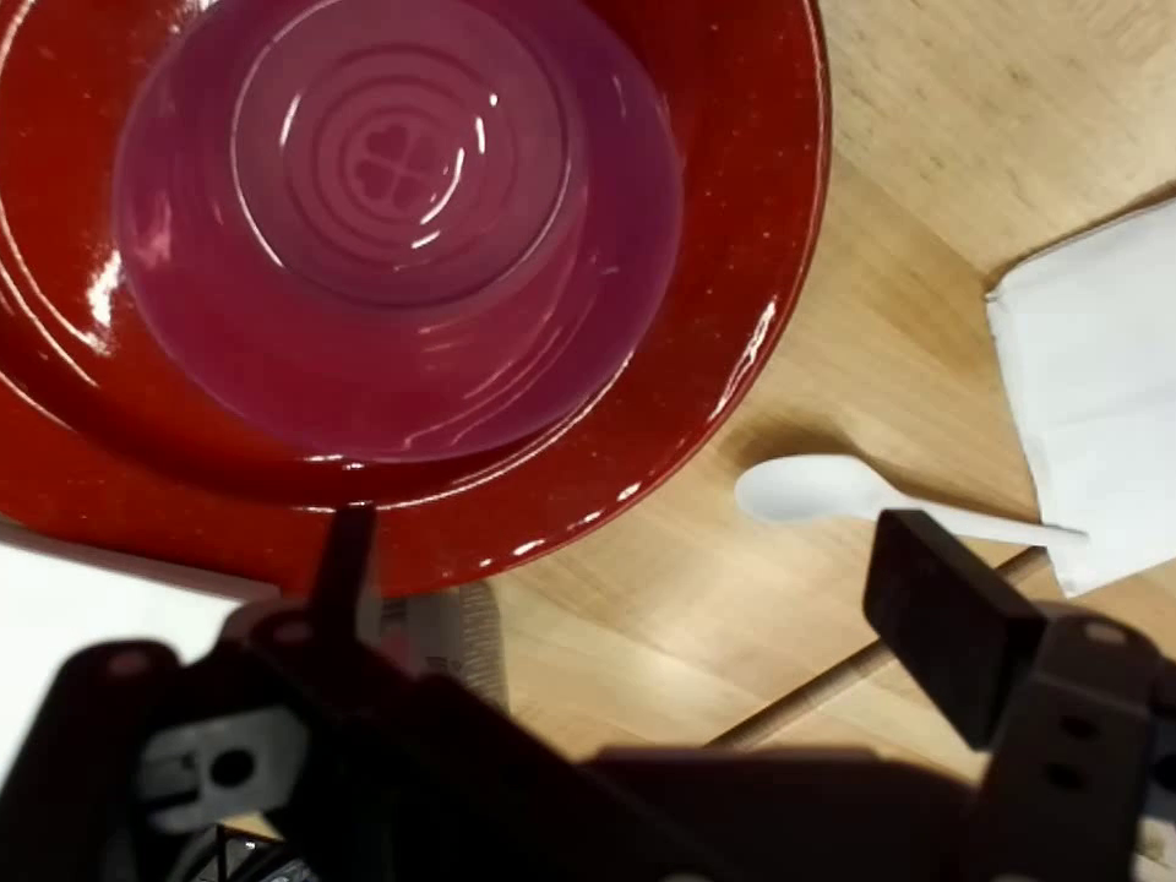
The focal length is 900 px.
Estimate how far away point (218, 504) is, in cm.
28.4
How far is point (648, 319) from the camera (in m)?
0.235
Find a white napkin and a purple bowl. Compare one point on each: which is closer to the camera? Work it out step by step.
White napkin: at (1132, 391), depth ~ 28.5 cm
Purple bowl: at (397, 233), depth ~ 23.3 cm
Comparison: 23.3 < 28.5
Answer: purple bowl
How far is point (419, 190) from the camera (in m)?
0.226
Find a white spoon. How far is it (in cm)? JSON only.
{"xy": [815, 488], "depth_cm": 30.0}
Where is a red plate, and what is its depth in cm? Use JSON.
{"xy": [752, 183], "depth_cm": 21.0}
